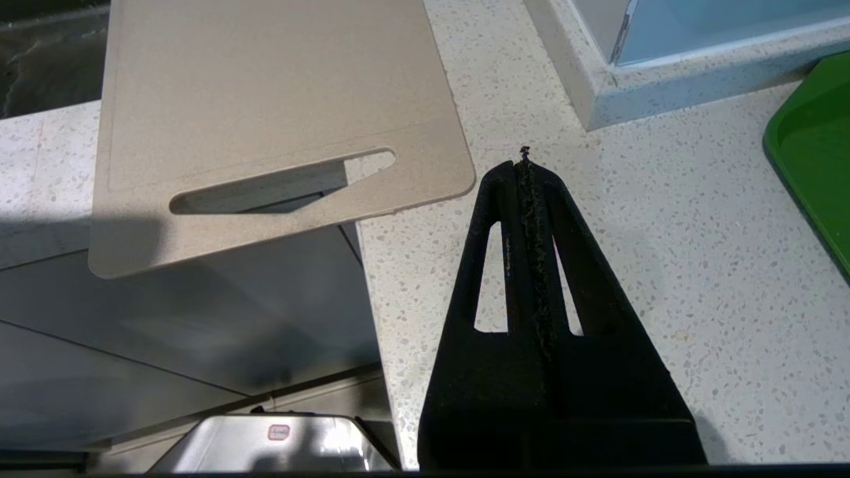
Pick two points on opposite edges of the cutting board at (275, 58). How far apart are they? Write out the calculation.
Physical span ≈ 24.9 cm
Edges: (103, 99), (428, 22)
Span in pixels = √((428 - 103)² + (99 - 22)²) = 334 px
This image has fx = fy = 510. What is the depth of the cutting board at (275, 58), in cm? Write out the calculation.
Distance = focal length · physical span / span in pixels = 510 · 24.9 / 334 = 38.0 cm
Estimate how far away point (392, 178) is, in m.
0.338
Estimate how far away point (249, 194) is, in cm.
34.4
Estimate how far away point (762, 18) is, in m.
0.323
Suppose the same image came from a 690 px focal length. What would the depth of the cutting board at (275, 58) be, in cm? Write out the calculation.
Distance = focal length · physical span / span in pixels = 690 · 24.9 / 334 = 51.4 cm
